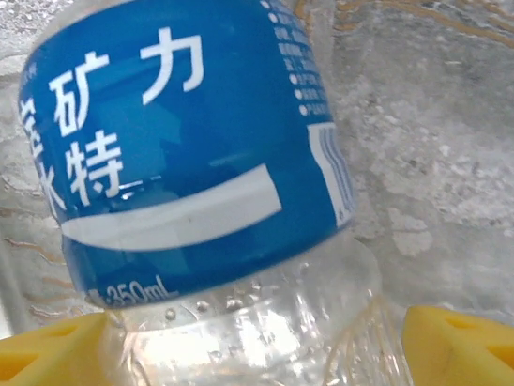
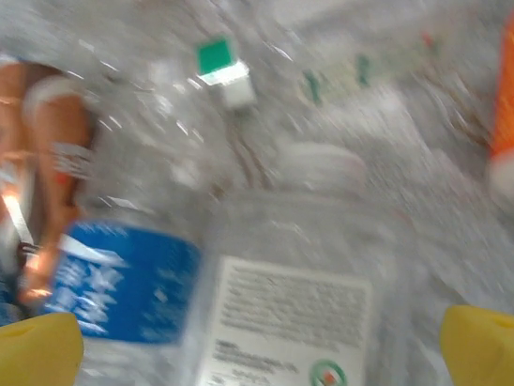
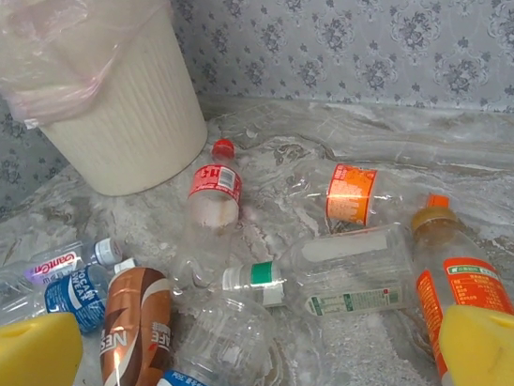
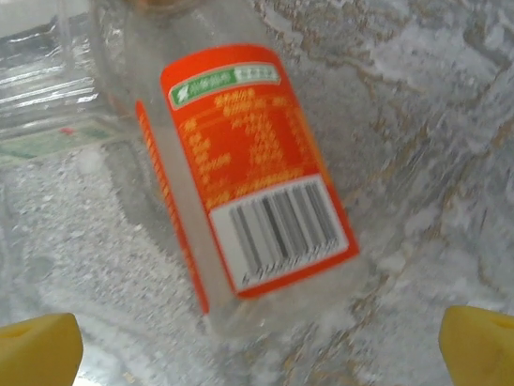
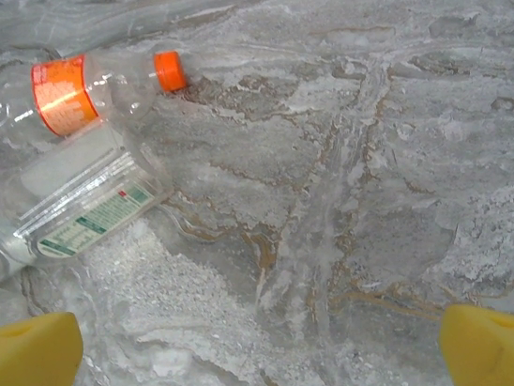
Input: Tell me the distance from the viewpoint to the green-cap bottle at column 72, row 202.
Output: 219 mm
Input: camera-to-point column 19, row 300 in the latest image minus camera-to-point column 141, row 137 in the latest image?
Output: -64 mm
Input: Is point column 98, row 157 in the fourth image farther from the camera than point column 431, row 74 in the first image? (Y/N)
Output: Y
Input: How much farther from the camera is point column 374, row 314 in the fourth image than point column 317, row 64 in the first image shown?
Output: 48 mm
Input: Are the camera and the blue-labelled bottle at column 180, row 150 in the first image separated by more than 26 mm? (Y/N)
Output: Y
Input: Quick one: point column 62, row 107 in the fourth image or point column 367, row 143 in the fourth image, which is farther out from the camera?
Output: point column 367, row 143 in the fourth image
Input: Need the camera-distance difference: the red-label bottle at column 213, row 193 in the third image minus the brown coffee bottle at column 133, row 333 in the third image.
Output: 108 mm
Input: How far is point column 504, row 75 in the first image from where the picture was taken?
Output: 107 mm
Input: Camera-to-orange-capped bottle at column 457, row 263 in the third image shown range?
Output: 262 mm
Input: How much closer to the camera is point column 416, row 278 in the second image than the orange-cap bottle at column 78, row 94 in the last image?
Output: 97 mm
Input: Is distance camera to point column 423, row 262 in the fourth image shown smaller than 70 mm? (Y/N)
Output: N
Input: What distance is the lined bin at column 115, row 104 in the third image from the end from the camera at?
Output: 450 mm
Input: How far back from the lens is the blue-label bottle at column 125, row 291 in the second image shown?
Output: 151 mm
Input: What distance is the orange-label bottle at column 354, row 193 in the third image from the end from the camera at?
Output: 362 mm
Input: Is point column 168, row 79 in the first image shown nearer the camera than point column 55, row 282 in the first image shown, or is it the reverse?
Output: point column 168, row 79 in the first image shown
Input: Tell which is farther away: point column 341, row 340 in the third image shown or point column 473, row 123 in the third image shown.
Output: point column 473, row 123 in the third image shown
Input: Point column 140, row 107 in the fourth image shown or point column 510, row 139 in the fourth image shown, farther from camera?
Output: point column 510, row 139 in the fourth image shown
